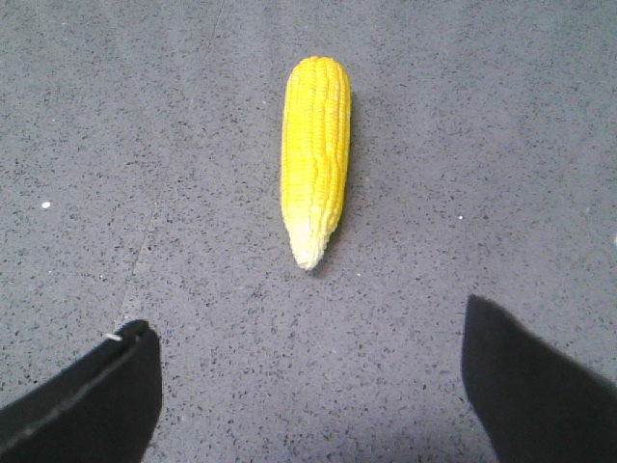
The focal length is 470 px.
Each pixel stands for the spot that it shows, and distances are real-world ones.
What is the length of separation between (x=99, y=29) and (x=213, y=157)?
0.220m

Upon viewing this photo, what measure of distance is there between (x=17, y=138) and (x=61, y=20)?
17.1 cm

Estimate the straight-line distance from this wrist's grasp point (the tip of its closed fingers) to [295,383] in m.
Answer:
0.167

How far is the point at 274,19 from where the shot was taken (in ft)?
1.598

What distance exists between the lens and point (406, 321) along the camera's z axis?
293 millimetres

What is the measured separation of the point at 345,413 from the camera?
0.861 ft

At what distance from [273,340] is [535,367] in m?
0.215

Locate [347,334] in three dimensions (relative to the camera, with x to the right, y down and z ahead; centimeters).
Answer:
(2.6, 6.9, 28.9)

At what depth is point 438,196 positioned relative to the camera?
1.149ft

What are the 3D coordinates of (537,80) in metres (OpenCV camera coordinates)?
(0.206, -0.124, 0.426)

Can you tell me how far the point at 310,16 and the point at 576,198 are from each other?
0.306 m

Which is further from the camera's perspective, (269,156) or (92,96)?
(92,96)

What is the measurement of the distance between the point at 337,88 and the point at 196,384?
22.7 cm

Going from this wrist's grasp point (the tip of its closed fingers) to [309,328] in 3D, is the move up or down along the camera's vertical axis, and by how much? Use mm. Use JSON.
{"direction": "down", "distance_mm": 34}

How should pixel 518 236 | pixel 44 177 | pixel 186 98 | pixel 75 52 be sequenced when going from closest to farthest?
1. pixel 518 236
2. pixel 44 177
3. pixel 186 98
4. pixel 75 52

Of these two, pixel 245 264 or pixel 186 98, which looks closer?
pixel 245 264

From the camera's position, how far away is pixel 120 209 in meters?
0.346

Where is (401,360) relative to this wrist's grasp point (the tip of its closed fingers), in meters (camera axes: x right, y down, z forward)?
(0.053, 0.050, 0.163)

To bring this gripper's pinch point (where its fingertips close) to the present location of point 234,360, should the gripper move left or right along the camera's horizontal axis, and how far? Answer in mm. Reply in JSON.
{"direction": "left", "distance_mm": 45}

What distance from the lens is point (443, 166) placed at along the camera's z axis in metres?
0.367

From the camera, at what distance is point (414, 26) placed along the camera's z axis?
0.478 meters

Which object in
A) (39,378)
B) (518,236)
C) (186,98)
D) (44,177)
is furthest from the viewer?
(186,98)

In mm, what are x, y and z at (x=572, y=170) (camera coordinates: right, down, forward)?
(203, -38, 364)

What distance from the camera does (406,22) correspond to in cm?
48.3

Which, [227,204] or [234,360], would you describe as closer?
[234,360]

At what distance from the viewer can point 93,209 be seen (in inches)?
13.61

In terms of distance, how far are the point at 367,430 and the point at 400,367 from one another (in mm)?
41
